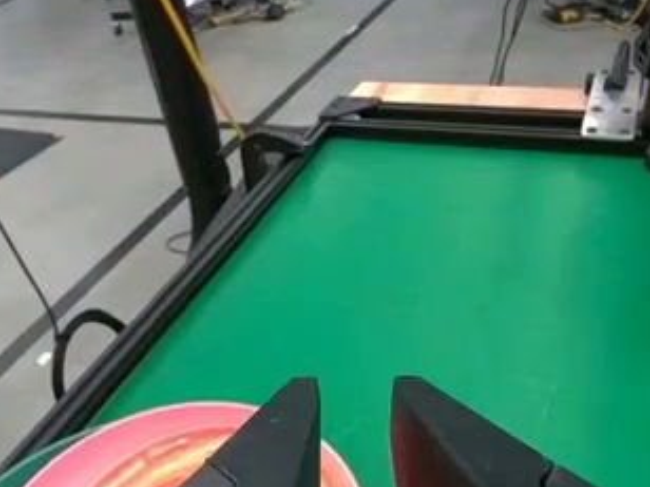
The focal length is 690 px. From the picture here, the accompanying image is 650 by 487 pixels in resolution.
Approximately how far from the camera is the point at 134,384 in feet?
1.666

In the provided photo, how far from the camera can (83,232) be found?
8.598ft

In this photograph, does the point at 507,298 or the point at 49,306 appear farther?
the point at 49,306

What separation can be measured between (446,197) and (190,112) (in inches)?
49.69

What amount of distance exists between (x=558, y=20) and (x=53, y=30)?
3.520 m

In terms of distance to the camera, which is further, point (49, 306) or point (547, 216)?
point (49, 306)

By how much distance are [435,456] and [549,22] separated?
4.380m

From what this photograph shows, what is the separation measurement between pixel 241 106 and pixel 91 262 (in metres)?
1.408

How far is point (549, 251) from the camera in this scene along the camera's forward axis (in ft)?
1.950

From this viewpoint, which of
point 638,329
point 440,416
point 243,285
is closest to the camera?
point 440,416

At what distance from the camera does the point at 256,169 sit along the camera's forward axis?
2.577ft

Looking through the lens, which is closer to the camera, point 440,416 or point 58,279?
point 440,416

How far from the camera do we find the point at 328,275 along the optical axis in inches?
23.73

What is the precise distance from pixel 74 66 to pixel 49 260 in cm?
229.8

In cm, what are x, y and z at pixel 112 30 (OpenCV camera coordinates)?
(-152.0, -151.6, 494.3)

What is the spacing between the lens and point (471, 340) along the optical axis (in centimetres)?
51.1

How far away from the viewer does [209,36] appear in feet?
15.031

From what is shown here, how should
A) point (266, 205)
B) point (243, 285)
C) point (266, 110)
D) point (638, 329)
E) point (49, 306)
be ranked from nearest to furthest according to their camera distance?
point (638, 329) → point (243, 285) → point (266, 205) → point (49, 306) → point (266, 110)

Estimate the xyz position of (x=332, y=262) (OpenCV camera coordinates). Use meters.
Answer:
(0.006, 0.018, 0.618)

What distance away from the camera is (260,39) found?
440.0cm

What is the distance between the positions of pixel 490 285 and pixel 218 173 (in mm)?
1511

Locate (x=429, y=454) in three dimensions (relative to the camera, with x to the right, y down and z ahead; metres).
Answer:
(0.013, 0.026, 0.082)

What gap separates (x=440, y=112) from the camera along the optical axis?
0.839m
